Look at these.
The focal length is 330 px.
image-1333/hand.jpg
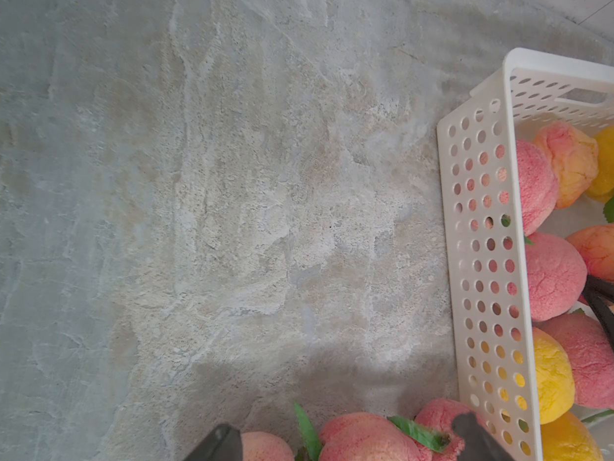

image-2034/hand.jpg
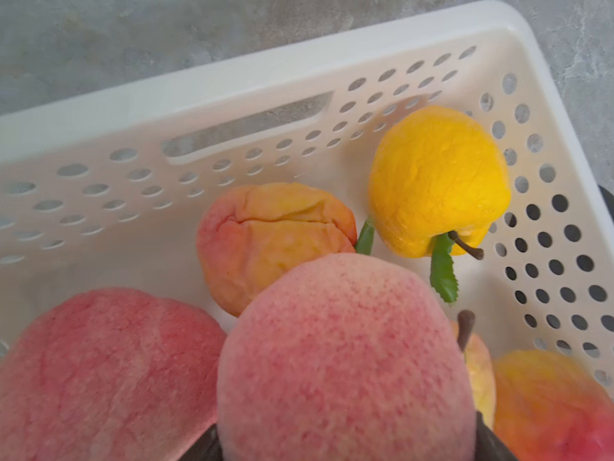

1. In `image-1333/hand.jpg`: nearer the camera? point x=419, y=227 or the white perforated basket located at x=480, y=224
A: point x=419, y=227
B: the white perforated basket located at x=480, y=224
B
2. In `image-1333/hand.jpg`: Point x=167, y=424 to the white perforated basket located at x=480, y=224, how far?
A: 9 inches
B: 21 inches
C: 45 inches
A
